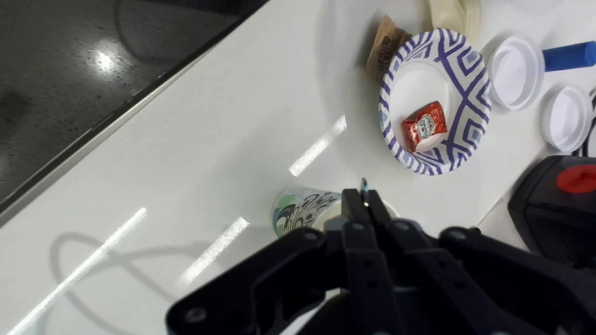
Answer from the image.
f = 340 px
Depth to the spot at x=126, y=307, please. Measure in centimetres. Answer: The camera is 30.3 centimetres from the spot at x=126, y=307.
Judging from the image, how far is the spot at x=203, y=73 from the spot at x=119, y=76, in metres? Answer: They're about 0.911 metres apart.
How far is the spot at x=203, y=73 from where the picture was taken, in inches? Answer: Somewhere near 11.8 inches.
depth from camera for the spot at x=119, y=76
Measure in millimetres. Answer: I'd say 1053 millimetres.
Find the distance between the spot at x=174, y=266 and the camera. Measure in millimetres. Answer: I'd say 313 millimetres.
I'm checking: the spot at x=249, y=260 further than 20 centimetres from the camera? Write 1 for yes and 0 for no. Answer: 0
